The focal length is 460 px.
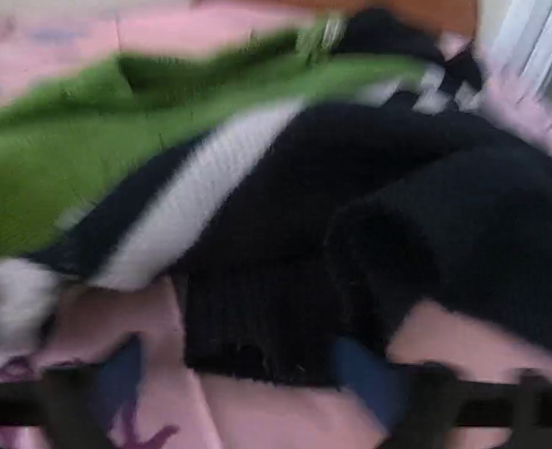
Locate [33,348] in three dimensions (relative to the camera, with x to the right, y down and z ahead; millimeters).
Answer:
(-85, 44, 142)

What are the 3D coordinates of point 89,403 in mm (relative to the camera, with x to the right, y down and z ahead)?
(-35, 35, 79)

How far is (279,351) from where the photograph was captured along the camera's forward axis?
156mm

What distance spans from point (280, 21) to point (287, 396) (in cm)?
36.1

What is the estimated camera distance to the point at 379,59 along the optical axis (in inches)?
12.53

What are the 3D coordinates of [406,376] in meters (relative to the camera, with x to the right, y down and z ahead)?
(0.029, 0.033, 0.093)

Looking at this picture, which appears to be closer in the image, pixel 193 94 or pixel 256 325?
pixel 256 325

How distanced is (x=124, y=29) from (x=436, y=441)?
1.214 feet

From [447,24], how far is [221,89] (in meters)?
0.401

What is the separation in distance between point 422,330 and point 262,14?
339 millimetres

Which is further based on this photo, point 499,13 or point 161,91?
point 499,13

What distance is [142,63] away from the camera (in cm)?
24.1

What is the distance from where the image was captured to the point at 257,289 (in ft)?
0.567

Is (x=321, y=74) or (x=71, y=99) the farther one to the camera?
(x=321, y=74)

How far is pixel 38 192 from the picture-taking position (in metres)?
0.187

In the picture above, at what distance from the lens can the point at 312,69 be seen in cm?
29.4

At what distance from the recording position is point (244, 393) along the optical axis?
5.90 inches

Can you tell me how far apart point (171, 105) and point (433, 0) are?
0.413 metres

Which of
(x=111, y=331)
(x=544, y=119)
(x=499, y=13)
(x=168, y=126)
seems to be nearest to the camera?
(x=111, y=331)

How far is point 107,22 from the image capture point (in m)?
0.347

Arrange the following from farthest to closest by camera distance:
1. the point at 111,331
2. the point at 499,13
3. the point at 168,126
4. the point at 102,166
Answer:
the point at 499,13, the point at 168,126, the point at 102,166, the point at 111,331

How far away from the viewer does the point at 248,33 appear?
0.371 metres

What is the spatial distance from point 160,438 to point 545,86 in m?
0.771
